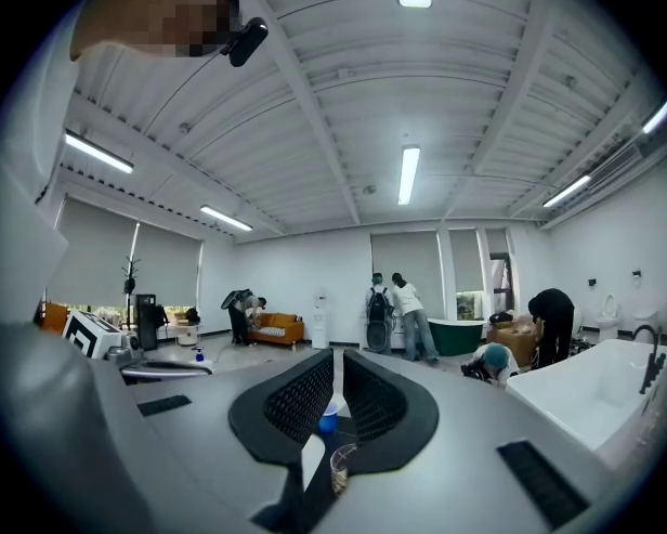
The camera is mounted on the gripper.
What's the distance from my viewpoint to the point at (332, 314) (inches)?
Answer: 140.3 in from the camera.
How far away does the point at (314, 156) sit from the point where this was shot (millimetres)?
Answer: 1877 mm, roughly.
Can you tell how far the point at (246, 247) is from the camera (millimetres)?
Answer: Maybe 4476 mm.
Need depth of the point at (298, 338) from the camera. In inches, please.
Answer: It's 135.6 in away.
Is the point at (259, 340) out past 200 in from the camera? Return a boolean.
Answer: false
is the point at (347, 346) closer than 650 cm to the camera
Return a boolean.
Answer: true
